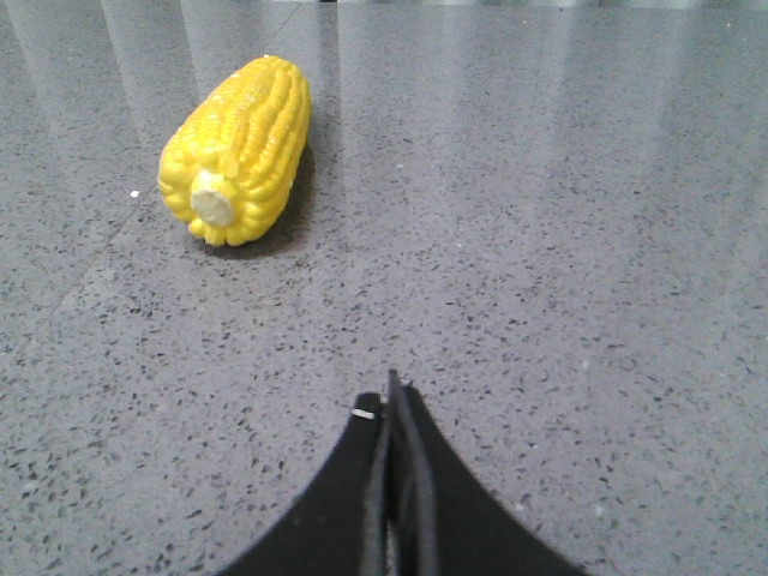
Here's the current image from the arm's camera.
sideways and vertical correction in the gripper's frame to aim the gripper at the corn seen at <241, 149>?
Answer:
Move 5.7 cm to the left and 3.6 cm up.
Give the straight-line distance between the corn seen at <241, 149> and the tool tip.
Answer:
I estimate 14.6 cm.
